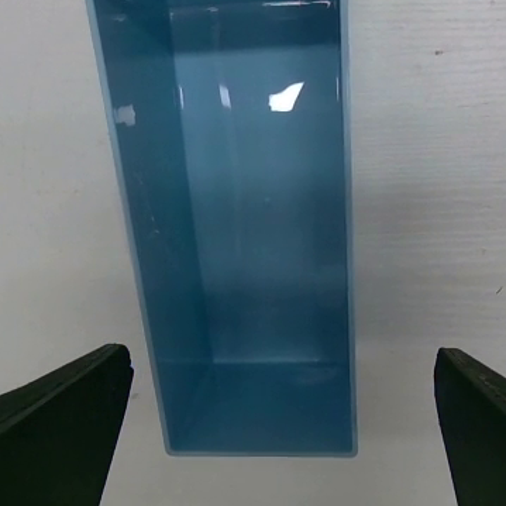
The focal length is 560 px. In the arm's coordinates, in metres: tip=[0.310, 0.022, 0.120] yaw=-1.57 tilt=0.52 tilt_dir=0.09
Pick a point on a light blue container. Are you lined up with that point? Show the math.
Light blue container: at (220, 48)
Where the gripper would land: (302, 248)
Offset right in the picture: about -0.032 m
Offset up in the picture: about 0.083 m
Picture right, in the arm's axes = (cos(yaw), sin(yaw)) = (cos(-1.57), sin(-1.57)) = (0.001, -1.000)
Picture up, in the arm's axes = (-sin(yaw), cos(yaw)) = (1.000, 0.001)
Move = offset right * picture right + offset up * picture up = -0.032 * (0.001, -1.000) + 0.083 * (1.000, 0.001) = (0.083, 0.032) m
Target = tip + move = (0.310, 0.022) + (0.083, 0.032) = (0.393, 0.054) m
Length of the move = sqrt(0.083^2 + 0.032^2) = 0.089 m
Lined up (within 0.02 m)? 0.089 >= 0.02, so no
